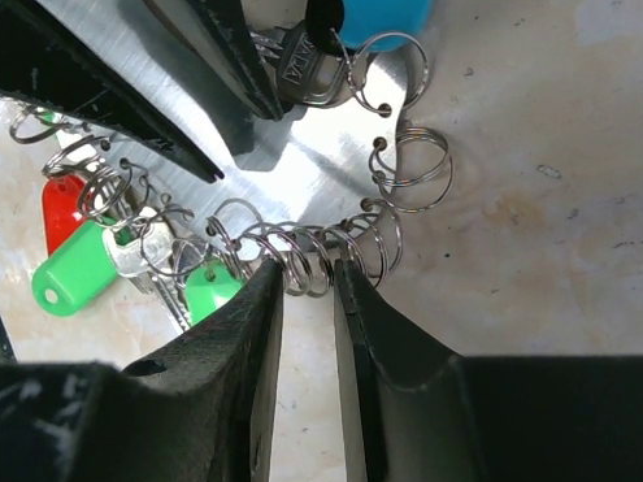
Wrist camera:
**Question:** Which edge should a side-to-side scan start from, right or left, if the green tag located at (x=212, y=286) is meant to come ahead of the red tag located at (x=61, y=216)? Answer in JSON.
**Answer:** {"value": "right"}

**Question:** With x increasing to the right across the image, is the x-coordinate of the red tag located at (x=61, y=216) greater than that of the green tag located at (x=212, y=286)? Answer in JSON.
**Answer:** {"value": "no"}

